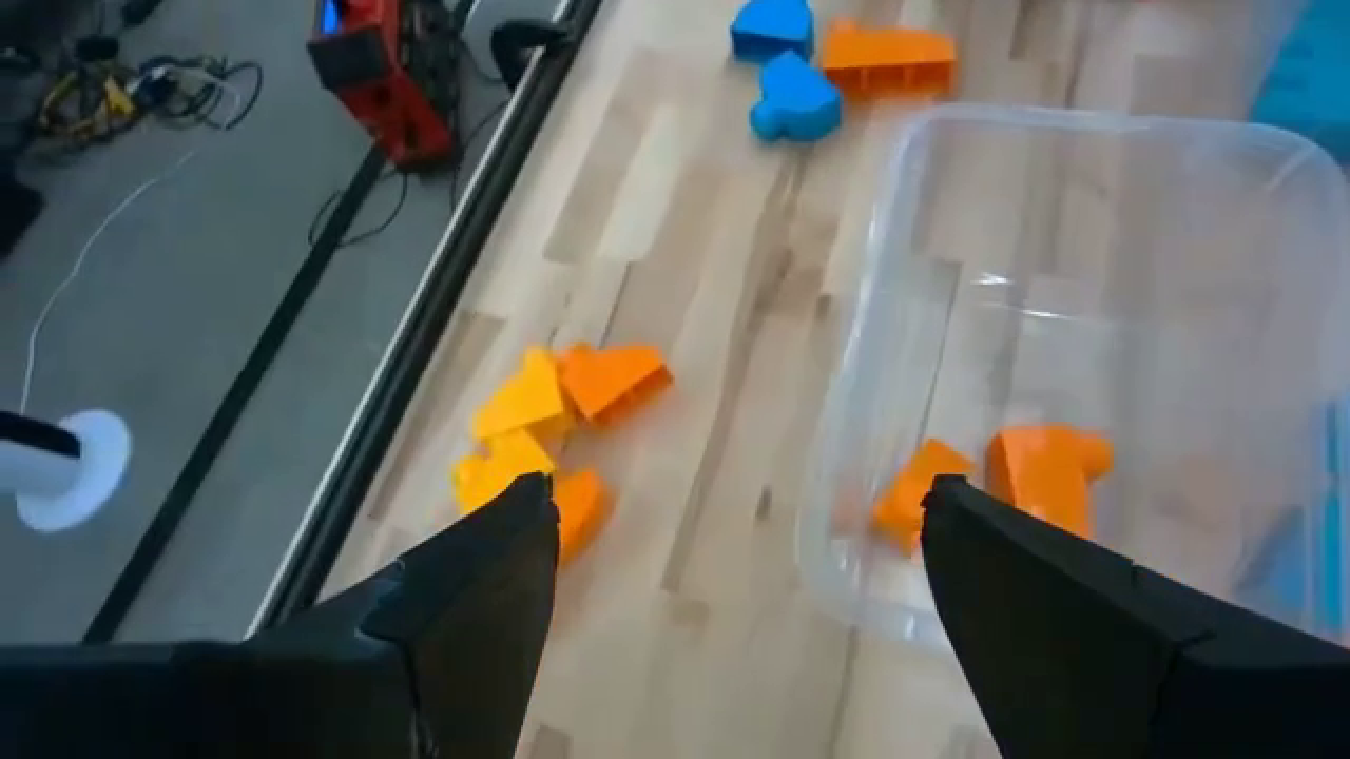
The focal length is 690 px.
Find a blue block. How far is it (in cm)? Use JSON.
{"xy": [798, 108], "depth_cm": 50.4}
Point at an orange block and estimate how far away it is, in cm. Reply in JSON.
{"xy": [897, 513], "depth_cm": 36.8}
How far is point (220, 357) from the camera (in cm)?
167.8
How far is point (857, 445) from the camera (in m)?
0.43
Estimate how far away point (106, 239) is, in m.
1.93
